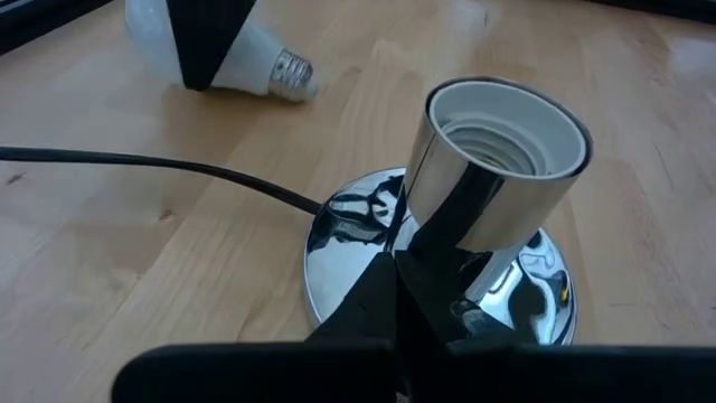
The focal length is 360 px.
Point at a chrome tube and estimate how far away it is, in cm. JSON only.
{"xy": [500, 157], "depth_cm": 10.2}
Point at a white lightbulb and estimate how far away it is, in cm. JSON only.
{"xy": [262, 71], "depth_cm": 19.7}
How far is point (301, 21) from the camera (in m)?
0.29
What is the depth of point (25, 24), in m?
0.23
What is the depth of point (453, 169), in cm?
8.6
